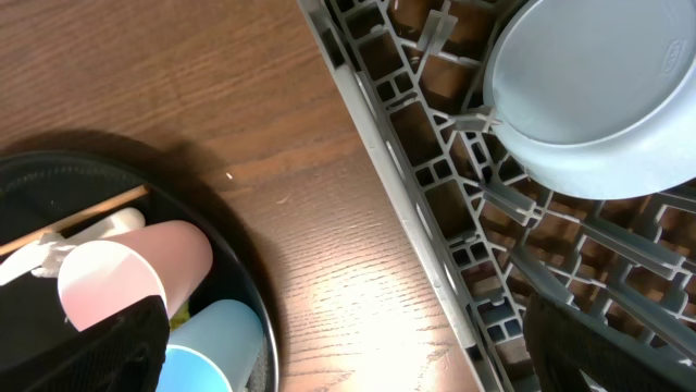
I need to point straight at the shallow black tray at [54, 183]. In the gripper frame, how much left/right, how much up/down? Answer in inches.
Move 10.1 inches to the left and 1.9 inches down.
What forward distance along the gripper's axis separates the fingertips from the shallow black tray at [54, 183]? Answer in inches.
8.2 inches from the fingertips.
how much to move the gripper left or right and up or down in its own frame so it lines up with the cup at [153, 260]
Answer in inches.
The in-plane displacement from the gripper axis to the cup at [153, 260] amounts to 4.8 inches to the left and 2.3 inches down.
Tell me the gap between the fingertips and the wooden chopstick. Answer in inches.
The gap is 10.3 inches.
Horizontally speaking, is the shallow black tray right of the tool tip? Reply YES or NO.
NO
